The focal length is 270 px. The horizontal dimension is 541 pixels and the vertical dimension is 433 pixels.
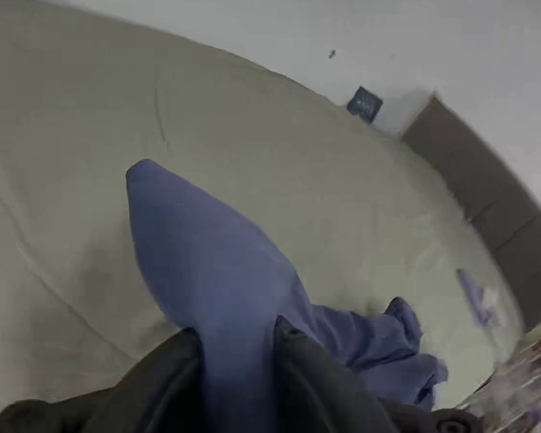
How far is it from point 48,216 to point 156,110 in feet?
0.901

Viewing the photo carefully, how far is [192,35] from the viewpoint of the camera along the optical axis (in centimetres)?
86.6

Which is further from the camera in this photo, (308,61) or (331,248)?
(308,61)

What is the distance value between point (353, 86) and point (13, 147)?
4.254ft

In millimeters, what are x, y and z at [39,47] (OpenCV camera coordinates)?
(-482, -356, 358)

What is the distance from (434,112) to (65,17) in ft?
5.203

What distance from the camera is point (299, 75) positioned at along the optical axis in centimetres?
108.5

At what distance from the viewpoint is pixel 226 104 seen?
567 mm

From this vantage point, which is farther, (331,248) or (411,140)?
(411,140)

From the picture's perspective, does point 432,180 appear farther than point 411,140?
No

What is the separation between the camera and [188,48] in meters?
0.743

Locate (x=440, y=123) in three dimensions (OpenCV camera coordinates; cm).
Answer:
(83.8, -43.8, 112.2)

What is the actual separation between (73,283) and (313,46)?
3.824 ft

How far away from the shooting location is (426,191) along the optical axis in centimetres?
89.7

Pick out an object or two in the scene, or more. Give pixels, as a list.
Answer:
- blue short-sleeved shirt (214, 274)

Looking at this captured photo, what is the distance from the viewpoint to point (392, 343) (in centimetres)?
29.4

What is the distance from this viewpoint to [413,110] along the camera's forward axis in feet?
4.255

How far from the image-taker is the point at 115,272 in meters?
0.229
